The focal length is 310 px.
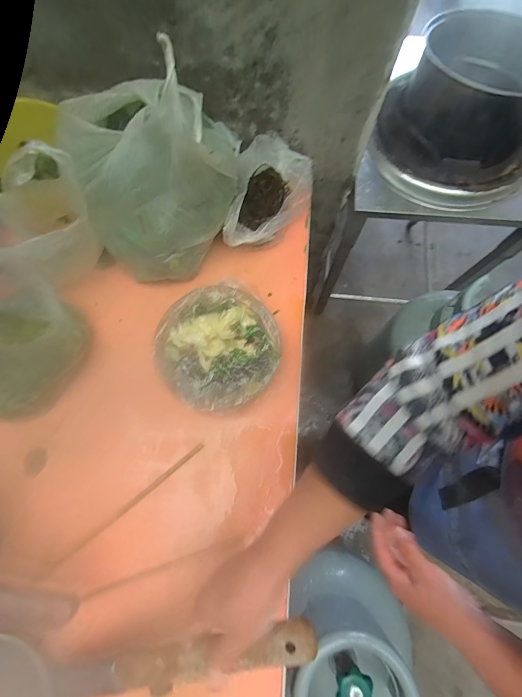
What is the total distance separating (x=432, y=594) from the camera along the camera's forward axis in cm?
34.0

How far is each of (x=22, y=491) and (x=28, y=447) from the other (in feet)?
0.20

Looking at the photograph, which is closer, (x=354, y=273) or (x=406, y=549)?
(x=406, y=549)

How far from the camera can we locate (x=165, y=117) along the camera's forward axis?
405 mm

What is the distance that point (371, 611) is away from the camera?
0.60m

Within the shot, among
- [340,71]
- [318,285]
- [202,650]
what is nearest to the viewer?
[202,650]

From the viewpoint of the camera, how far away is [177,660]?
0.34 meters

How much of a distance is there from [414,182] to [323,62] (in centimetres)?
32.7

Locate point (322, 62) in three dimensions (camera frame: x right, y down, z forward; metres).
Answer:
(0.095, -0.439, 0.483)

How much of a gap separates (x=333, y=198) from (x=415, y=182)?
178 mm

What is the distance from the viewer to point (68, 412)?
1.642 ft

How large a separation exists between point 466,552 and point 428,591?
0.23m

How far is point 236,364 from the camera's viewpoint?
1.571 feet

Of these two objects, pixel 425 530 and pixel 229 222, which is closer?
pixel 229 222

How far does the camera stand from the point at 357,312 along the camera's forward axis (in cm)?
137.4

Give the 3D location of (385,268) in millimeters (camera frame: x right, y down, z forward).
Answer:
(628, -402, 1588)

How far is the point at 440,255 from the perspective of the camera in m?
1.43

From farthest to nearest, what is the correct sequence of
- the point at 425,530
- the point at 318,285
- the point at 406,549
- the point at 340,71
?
the point at 318,285
the point at 425,530
the point at 340,71
the point at 406,549

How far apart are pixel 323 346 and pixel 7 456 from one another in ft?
3.33

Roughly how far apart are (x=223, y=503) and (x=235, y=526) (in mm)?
36

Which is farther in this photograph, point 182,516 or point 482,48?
point 482,48

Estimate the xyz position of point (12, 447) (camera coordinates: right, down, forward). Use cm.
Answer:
(-36.8, 14.6, 46.6)

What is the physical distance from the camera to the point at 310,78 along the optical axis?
50.5cm
